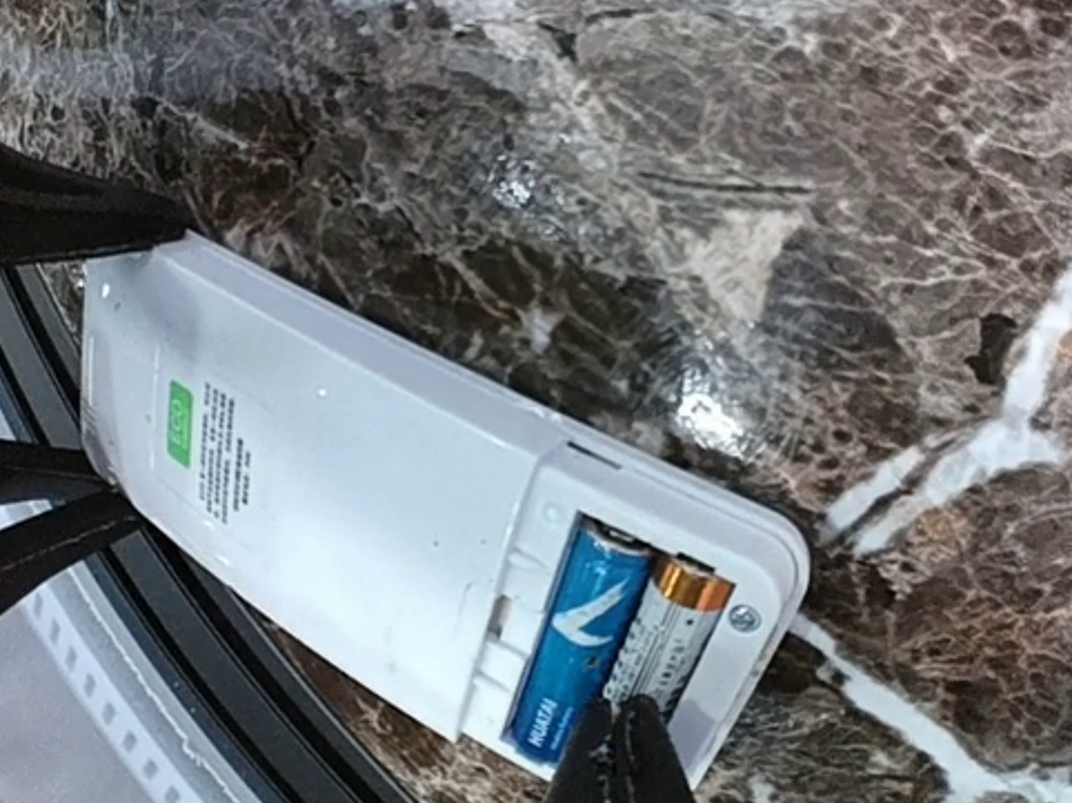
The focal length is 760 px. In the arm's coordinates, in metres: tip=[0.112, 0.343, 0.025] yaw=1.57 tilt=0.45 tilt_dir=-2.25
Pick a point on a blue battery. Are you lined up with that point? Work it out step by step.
Blue battery: at (608, 566)
Going straight down, the gripper lands at: (655, 666)
Offset right in the image ≈ -0.002 m
Offset up in the image ≈ 0.024 m
Image right, in the arm's axes = (cos(yaw), sin(yaw)) = (cos(1.57), sin(1.57)) = (0.001, 1.000)
Image up, in the arm's axes = (-sin(yaw), cos(yaw)) = (-1.000, 0.001)
Move = offset right * image right + offset up * image up = -0.002 * (0.001, 1.000) + 0.024 * (-1.000, 0.001) = (-0.024, -0.002) m
Target = tip + move = (0.112, 0.343) + (-0.024, -0.002) = (0.088, 0.341) m
Distance to move = sqrt((-0.024)^2 + (-0.002)^2) = 0.024 m
Lined up (within 0.02 m)? 0.024 >= 0.02, so no
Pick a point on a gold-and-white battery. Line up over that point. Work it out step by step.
Gold-and-white battery: at (683, 603)
Going straight down, the gripper lands at: (655, 666)
Offset right in the image ≈ 0.008 m
Offset up in the image ≈ 0.020 m
Image right, in the arm's axes = (cos(yaw), sin(yaw)) = (cos(1.57), sin(1.57)) = (0.001, 1.000)
Image up, in the arm's axes = (-sin(yaw), cos(yaw)) = (-1.000, 0.001)
Move = offset right * image right + offset up * image up = 0.008 * (0.001, 1.000) + 0.020 * (-1.000, 0.001) = (-0.020, 0.008) m
Target = tip + move = (0.112, 0.343) + (-0.020, 0.008) = (0.092, 0.351) m
Distance to move = sqrt((-0.020)^2 + 0.008^2) = 0.022 m
Already lined up (within 0.02 m)? 0.022 >= 0.02, so no
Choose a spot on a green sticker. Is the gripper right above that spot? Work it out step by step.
Green sticker: at (179, 405)
Going straight down, the gripper lands at: (655, 666)
Offset right in the image ≈ -0.079 m
Offset up in the image ≈ 0.038 m
Image right, in the arm's axes = (cos(yaw), sin(yaw)) = (cos(1.57), sin(1.57)) = (0.001, 1.000)
Image up, in the arm's axes = (-sin(yaw), cos(yaw)) = (-1.000, 0.001)
Move = offset right * image right + offset up * image up = -0.079 * (0.001, 1.000) + 0.038 * (-1.000, 0.001) = (-0.038, -0.079) m
Target = tip + move = (0.112, 0.343) + (-0.038, -0.079) = (0.074, 0.264) m
Distance to move = sqrt((-0.038)^2 + (-0.079)^2) = 0.088 m
Lined up (within 0.02 m)? 0.088 >= 0.02, so no
